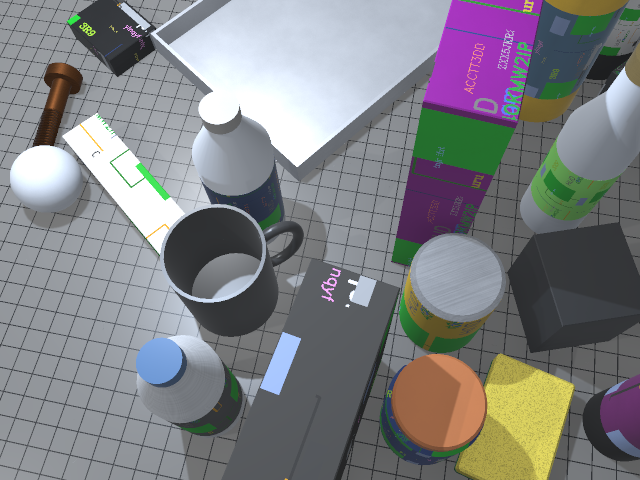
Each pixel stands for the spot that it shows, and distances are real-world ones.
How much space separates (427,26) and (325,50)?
0.402ft

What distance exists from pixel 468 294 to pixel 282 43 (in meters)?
0.39

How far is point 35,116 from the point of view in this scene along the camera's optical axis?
2.239ft

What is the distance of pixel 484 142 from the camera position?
380mm

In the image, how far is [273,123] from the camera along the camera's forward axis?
0.67 meters

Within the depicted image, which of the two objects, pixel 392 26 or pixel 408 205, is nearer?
pixel 408 205

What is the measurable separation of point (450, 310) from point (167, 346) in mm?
209

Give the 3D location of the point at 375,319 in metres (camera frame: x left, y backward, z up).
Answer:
(-0.033, -0.368, -0.048)

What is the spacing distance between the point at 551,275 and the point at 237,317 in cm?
26.1

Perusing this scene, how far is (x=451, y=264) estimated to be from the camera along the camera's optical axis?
18.84 inches

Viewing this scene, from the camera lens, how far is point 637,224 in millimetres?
606

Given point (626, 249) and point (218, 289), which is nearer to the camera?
point (626, 249)

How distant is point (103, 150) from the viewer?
617 millimetres

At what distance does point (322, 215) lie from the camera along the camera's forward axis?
0.62 m

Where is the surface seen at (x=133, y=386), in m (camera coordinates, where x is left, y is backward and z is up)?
(0.170, -0.559, -0.133)

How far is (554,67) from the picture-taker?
57.7 cm

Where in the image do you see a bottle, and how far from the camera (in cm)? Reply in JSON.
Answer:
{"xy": [189, 385], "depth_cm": 41.5}

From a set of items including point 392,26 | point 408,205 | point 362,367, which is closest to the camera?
point 362,367
